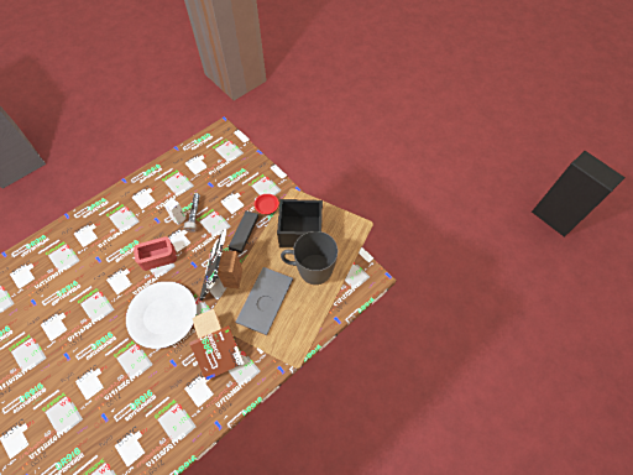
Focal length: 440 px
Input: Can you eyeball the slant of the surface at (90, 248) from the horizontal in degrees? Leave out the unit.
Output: 0
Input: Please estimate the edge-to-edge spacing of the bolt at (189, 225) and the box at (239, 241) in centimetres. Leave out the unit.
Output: 9.0
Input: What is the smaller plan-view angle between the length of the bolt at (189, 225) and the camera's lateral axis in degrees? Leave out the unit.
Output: 88
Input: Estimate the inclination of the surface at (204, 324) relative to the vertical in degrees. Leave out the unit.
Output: 90
